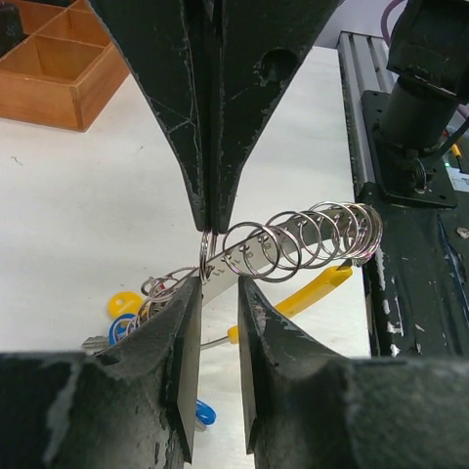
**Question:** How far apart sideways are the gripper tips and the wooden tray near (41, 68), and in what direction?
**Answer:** 202 mm left

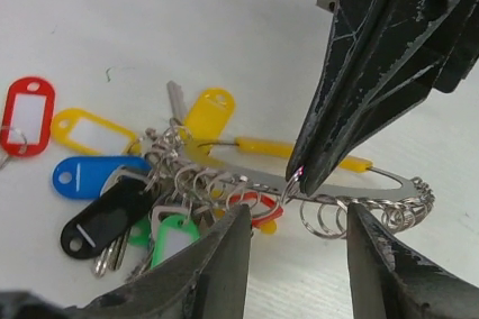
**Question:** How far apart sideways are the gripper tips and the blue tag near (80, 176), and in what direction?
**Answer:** 111 mm left

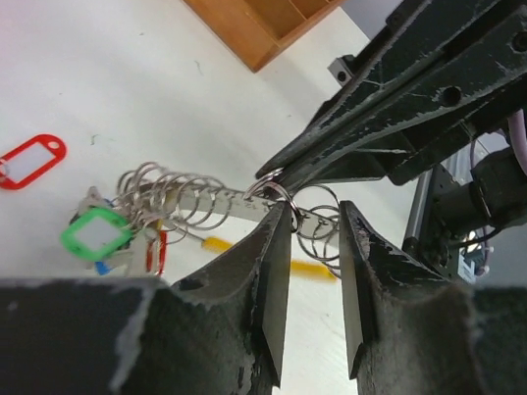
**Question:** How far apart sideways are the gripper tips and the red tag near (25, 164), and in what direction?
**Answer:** 186 mm left

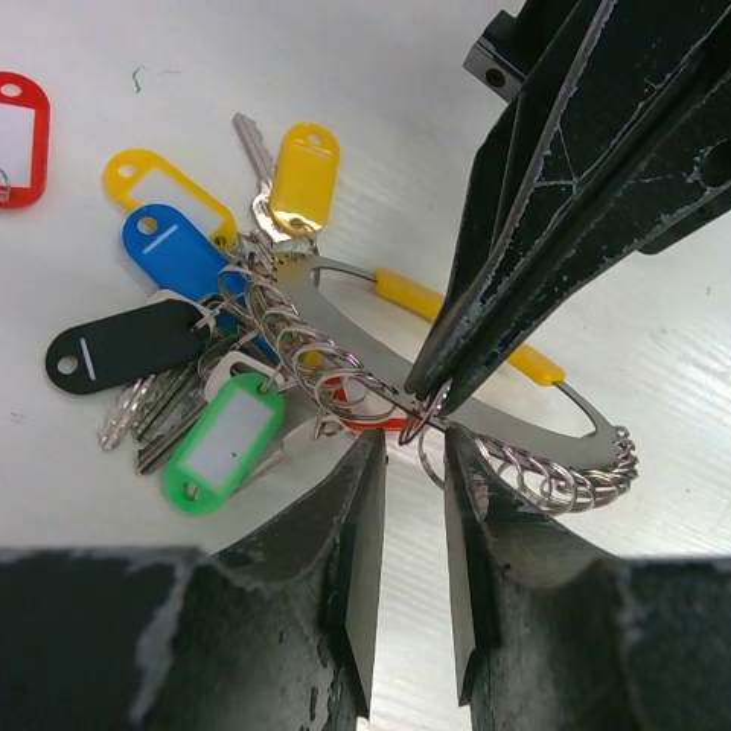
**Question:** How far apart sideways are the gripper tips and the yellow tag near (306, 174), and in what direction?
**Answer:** 40 mm left

